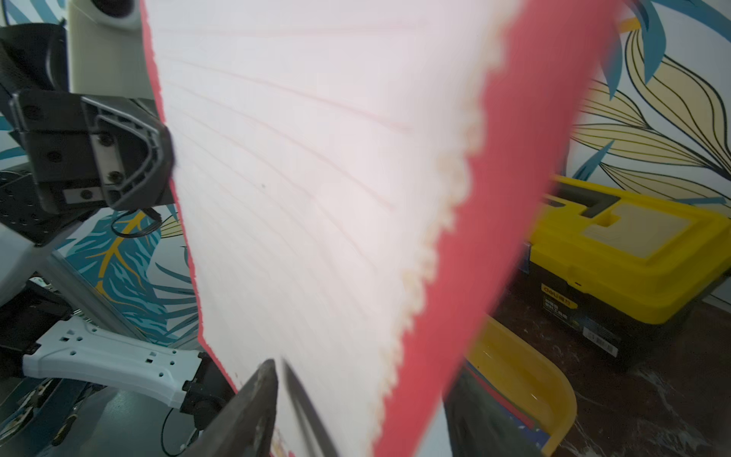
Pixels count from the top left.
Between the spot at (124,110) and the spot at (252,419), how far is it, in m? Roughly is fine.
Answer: Around 0.16 m
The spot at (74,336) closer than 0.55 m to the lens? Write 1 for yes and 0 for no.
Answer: 1
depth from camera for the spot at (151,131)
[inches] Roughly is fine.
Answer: Around 5 in
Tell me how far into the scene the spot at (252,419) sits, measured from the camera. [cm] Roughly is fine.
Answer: Around 7 cm
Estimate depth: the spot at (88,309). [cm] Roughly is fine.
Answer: Around 57 cm
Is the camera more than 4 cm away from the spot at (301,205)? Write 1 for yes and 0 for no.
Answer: 1
